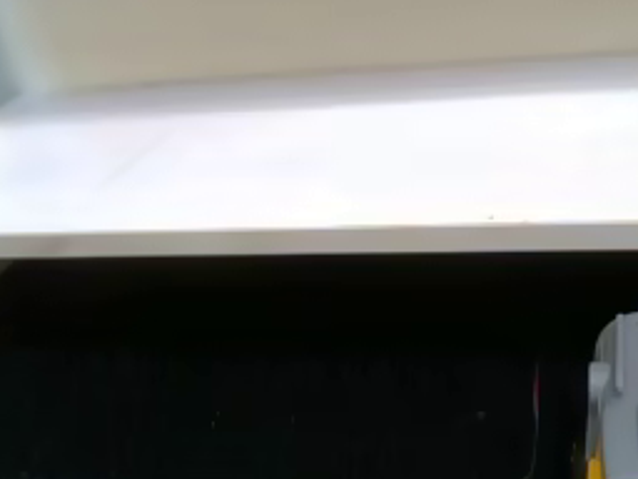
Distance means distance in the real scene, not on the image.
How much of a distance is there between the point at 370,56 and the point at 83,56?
192mm

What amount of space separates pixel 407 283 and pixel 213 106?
6.02 inches

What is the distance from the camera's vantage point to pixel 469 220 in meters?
0.303

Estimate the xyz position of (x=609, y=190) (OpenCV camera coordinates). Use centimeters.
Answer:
(11.2, -1.9, 30.1)

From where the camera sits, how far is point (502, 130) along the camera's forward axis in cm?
37.5

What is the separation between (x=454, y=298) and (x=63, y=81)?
31.2cm

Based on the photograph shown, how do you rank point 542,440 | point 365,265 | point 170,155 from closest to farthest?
point 542,440, point 170,155, point 365,265

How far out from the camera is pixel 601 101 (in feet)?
1.258

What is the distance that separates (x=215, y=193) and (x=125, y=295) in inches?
6.22

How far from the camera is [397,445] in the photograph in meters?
0.335

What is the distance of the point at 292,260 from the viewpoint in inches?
19.76

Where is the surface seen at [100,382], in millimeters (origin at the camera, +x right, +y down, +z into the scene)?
(-107, 74, 430)

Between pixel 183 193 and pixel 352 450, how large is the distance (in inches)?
5.47

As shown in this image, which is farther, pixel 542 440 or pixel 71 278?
pixel 71 278

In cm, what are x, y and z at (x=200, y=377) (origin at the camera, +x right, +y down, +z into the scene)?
(-5.7, 7.0, 41.5)

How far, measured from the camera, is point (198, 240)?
1.144ft

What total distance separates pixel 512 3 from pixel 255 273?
0.213 meters

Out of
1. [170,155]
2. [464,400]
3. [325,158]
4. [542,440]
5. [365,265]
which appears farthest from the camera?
[365,265]

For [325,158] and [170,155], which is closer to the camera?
[325,158]

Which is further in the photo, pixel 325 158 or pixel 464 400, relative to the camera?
pixel 325 158

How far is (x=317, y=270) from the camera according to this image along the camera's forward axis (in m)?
0.484

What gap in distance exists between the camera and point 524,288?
1.371ft

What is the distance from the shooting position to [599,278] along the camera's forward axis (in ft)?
1.347
